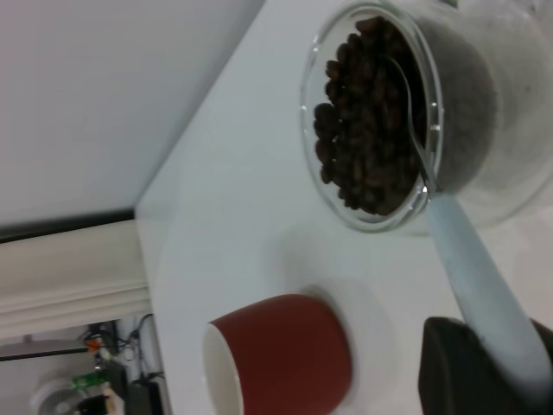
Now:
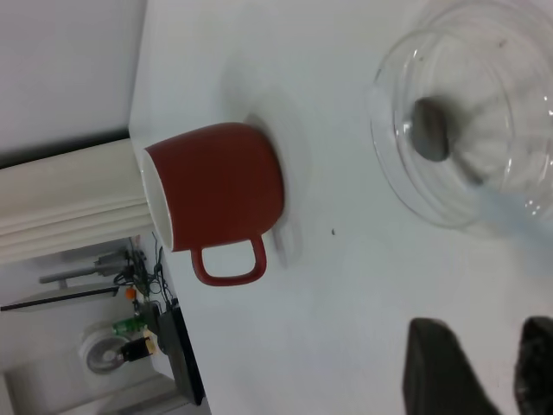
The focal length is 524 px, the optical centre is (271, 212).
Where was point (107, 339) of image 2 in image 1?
[63, 390]
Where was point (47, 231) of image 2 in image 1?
[39, 313]
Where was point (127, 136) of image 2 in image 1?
[132, 217]
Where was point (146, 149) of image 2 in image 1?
[213, 322]
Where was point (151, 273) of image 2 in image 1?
[125, 338]
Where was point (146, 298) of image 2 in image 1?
[113, 358]
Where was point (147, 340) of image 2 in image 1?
[107, 398]
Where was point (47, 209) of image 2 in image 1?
[43, 291]
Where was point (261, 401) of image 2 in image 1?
out of view
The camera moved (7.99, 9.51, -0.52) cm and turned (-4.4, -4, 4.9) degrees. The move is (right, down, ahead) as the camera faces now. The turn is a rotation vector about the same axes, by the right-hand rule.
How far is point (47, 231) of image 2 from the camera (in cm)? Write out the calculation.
Match in image 1: (39, 313)
Lens distortion: small
Without the rotation = (39, 313) rotated by (4.4, 4, -4.9) degrees = (91, 287)
Shift in y = 287 - 231 = 56 px
Pixels from centre = 287 - 212 = 75 px
Depth = (focal length * move down - pixels from centre * move ahead) / shift = (524 * 9.51 - 75 * (-0.52)) / 56 = (4983.24 - (-39)) / 56 = 5022.24 / 56 = 89.7 cm
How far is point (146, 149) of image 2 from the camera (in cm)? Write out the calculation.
Match in image 1: (213, 322)
Lens distortion: small
Without the rotation = (213, 322) rotated by (4.4, 4, -4.9) degrees = (258, 283)
Shift in y = 283 - 149 = 134 px
Pixels from centre = 283 - 212 = 71 px
Depth = (focal length * move down - pixels from centre * move ahead) / shift = (524 * 9.51 - 71 * (-0.52)) / 134 = (4983.24 - (-36.92)) / 134 = 5020.16 / 134 = 37.5 cm
